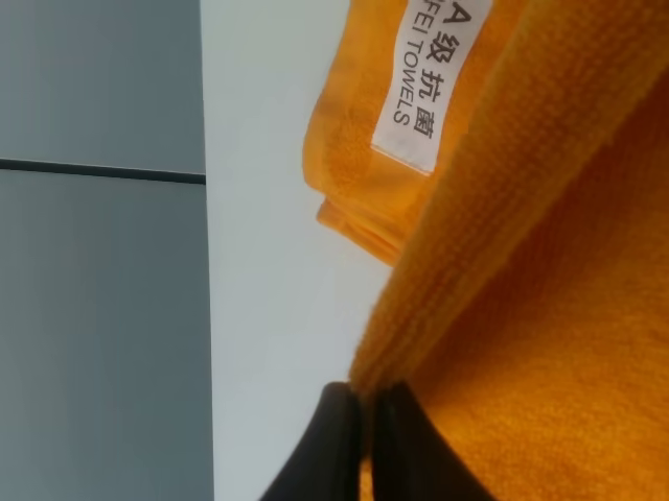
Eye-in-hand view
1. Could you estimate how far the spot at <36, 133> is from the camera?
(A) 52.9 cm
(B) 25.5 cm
A
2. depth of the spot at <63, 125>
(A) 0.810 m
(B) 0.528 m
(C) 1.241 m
B
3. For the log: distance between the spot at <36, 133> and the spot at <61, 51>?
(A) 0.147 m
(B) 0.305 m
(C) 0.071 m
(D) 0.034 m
C
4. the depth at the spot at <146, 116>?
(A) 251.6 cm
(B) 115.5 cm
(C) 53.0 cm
C
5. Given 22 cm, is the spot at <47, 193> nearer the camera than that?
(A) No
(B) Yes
A
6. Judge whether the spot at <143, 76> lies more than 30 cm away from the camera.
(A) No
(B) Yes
B
